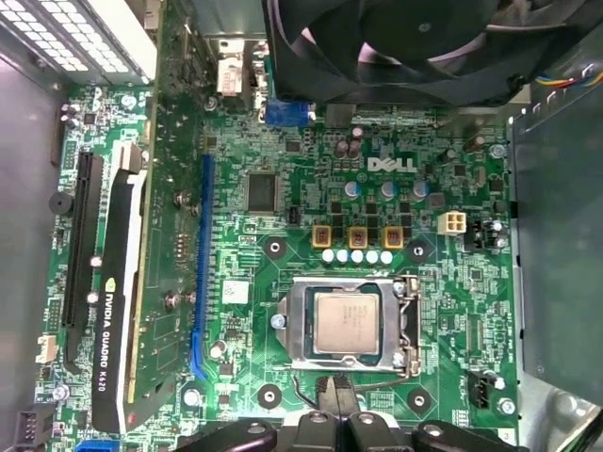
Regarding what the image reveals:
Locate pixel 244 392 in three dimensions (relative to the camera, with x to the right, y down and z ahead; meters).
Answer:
(-0.029, 0.082, 0.187)

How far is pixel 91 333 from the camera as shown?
0.19m

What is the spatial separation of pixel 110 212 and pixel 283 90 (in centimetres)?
7.6

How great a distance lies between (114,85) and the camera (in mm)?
207

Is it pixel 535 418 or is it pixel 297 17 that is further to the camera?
pixel 535 418

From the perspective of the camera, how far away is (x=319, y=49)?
13.3cm

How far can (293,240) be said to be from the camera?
19.6cm

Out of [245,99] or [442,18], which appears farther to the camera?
[245,99]

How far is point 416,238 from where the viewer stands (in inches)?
7.74

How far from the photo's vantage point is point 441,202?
195 mm

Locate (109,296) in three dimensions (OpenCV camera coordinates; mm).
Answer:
(-64, 22, 123)

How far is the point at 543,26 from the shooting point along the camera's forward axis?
11.8cm

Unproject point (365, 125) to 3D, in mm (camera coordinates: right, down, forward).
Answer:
(35, -57, 204)

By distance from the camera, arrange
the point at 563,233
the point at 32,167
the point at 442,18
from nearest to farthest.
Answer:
1. the point at 442,18
2. the point at 563,233
3. the point at 32,167

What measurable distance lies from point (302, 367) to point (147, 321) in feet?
0.28

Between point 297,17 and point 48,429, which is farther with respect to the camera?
point 48,429

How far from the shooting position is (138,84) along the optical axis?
0.21 meters

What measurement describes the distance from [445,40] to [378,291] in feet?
0.39

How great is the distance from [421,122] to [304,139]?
6.5cm

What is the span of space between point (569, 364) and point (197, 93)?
0.688ft

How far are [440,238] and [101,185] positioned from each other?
0.600 feet

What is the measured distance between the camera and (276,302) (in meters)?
0.19

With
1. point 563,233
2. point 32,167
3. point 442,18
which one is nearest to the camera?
point 442,18
